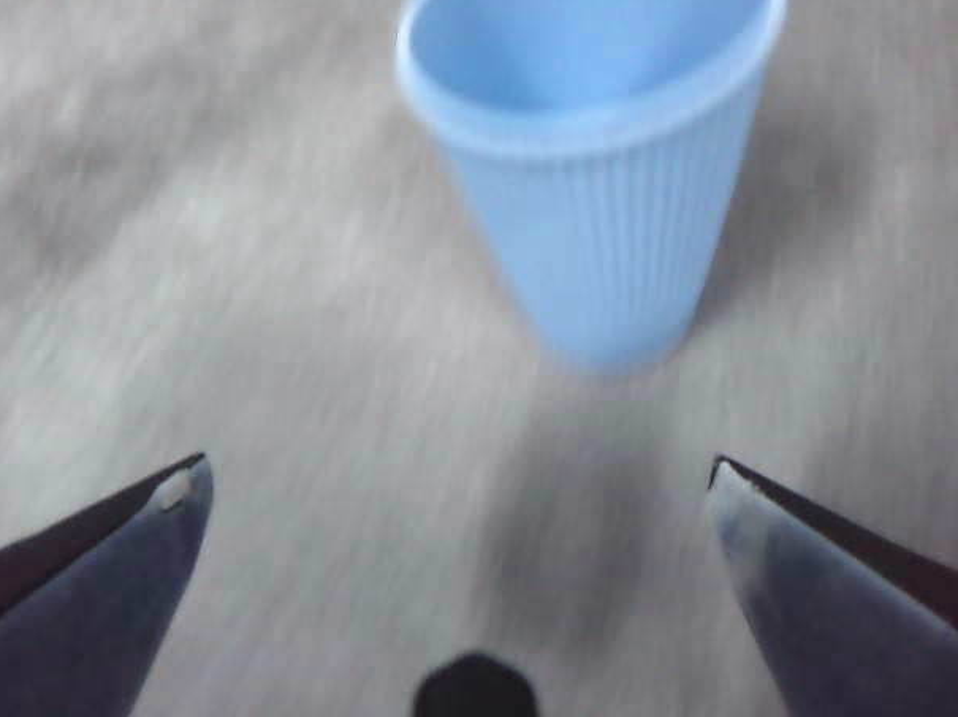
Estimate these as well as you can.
Question: Which way, and how far, should the hand shift sideways to be centered on the blue cup? Report lengths in centimeters. Reply in plain English.
Answer: 3.6 centimeters to the right, roughly.

Question: How far should I advance the hand so its fingertips are level with the blue cup? Report lengths in centimeters. Reply in plain English.
Answer: About 10.6 centimeters.

